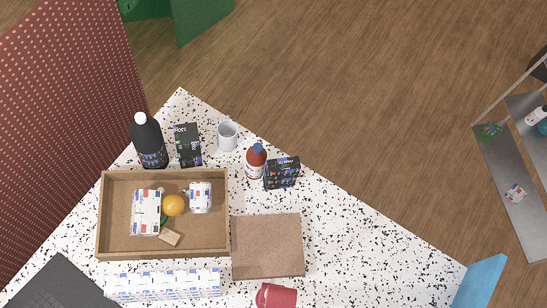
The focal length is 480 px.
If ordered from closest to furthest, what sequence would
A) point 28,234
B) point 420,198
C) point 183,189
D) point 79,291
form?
point 79,291 < point 183,189 < point 28,234 < point 420,198

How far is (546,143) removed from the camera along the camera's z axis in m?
2.201

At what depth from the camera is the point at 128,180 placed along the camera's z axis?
1527mm

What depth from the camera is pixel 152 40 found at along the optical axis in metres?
2.596

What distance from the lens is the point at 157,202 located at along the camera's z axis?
1.418 meters

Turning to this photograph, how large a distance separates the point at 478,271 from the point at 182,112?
106.2 centimetres

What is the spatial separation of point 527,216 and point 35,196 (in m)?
2.217

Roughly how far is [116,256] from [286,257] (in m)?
0.490

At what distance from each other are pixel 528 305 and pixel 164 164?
181.0cm

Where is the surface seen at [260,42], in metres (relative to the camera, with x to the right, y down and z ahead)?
(-0.069, -0.614, 2.656)

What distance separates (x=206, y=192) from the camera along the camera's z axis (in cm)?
144.5

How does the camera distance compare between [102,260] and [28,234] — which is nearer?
[102,260]

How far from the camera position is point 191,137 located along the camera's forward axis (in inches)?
55.41

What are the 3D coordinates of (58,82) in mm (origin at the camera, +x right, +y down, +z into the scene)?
(-640, -214, 1437)

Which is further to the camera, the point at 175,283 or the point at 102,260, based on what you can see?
the point at 102,260

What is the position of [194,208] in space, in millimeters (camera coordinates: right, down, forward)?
(-236, 163, 1440)

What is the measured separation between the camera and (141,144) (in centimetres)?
134.2

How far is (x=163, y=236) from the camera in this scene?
1446 mm

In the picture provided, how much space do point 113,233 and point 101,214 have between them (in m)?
0.080

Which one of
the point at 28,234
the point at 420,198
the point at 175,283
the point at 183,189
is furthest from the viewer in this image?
the point at 420,198

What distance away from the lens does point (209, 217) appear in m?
1.507

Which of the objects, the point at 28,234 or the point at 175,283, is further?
the point at 28,234

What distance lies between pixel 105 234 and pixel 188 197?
0.880 ft
